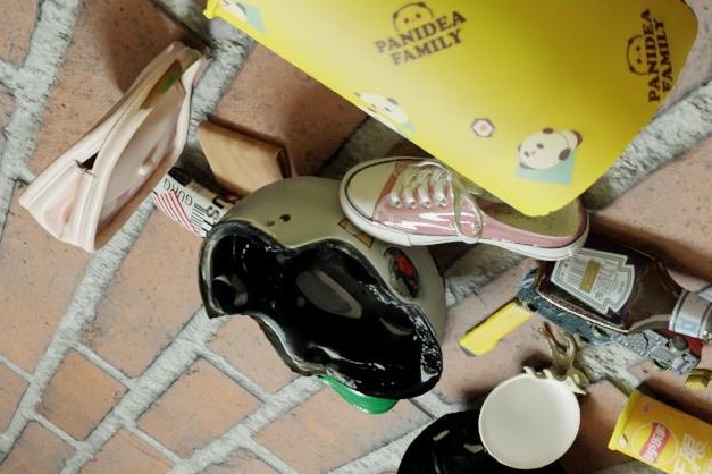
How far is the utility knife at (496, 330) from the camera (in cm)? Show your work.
Edge pixels: (464, 352), (528, 306)
Physical size across the view ≈ 8.9 cm
Size in the image = sqrt((528 - 464)^2 + (352 - 306)^2) = 79 px
Focal length ≈ 1040 px
Distance from the camera = focal length * physical size / size in the image = 1040 * 8.9 / 79 = 117.2 cm
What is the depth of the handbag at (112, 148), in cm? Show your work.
Edge pixels: (204, 59), (39, 224)
Physical size across the view ≈ 23.4 cm
Size in the image = sqrt((204 - 39)^2 + (224 - 59)^2) = 233 px
Distance from the camera = focal length * physical size / size in the image = 1040 * 23.4 / 233 = 104.4 cm
